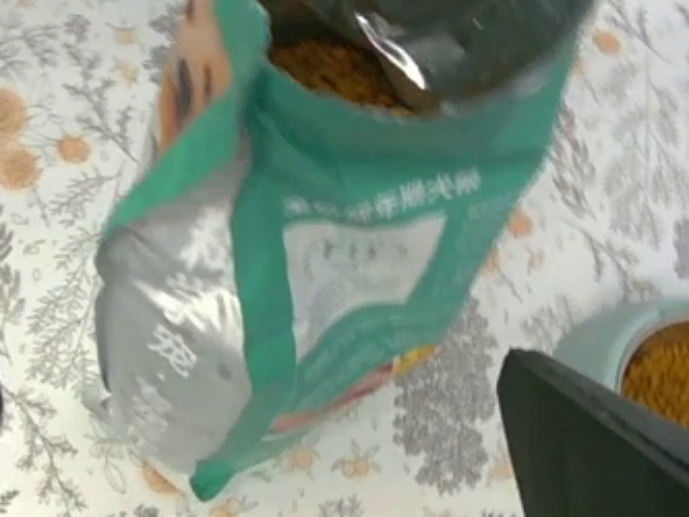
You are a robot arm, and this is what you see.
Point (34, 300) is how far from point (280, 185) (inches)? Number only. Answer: 13.4
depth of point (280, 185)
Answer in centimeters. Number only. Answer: 24.9
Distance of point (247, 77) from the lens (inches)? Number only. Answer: 8.1
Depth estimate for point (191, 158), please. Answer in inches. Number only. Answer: 10.0
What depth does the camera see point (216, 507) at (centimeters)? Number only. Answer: 52.5
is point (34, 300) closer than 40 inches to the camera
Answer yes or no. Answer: yes
